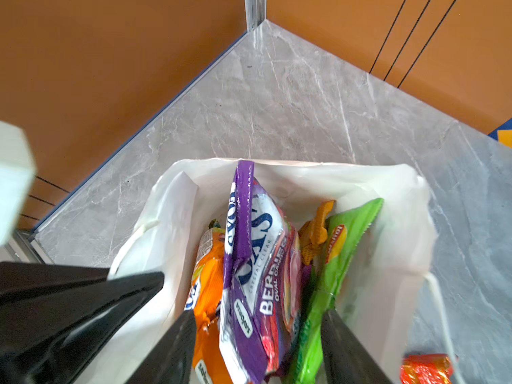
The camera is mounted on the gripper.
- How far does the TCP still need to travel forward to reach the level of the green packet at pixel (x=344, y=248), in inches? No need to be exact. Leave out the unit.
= 3
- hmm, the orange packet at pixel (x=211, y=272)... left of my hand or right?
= left
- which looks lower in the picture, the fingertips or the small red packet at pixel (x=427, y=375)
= the small red packet at pixel (x=427, y=375)
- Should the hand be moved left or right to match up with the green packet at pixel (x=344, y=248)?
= right
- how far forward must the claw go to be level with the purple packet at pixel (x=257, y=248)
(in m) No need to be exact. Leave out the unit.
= 0.07
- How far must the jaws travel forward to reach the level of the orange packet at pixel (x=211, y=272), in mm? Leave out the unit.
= 58
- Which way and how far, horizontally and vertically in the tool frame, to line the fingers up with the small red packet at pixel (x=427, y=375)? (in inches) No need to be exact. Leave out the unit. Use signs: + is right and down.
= +9, +10
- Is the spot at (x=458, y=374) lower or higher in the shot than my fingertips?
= lower
